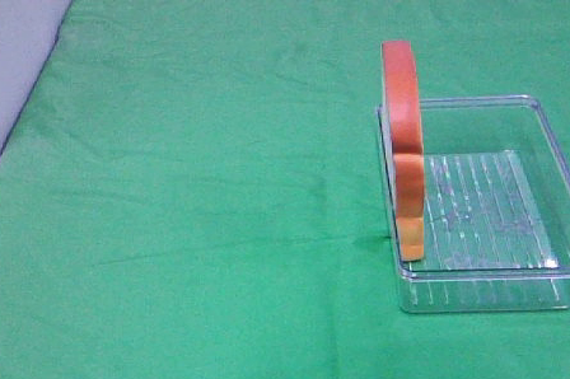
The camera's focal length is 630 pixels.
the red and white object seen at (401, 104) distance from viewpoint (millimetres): 396
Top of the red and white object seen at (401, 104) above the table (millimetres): 134
